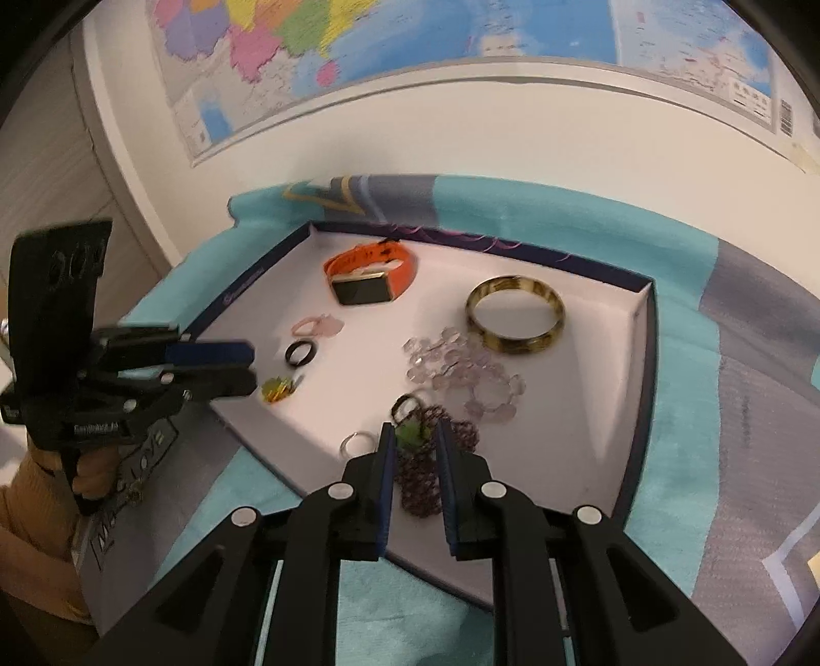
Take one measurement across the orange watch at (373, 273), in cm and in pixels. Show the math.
Real size ≈ 6.3 cm
Opposite edges: (328, 283), (416, 264)
Size in the image = √((416 - 328)² + (283 - 264)²) = 90 px
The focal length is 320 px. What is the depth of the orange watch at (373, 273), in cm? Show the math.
Distance from the camera = focal length · real size / size in the image = 320 · 6.3 / 90 = 22.4 cm
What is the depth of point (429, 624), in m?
0.092
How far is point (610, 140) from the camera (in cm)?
15.7
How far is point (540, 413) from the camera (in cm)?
14.2
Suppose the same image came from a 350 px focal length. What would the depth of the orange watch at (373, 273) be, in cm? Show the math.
Distance from the camera = focal length · real size / size in the image = 350 · 6.3 / 90 = 24.5 cm
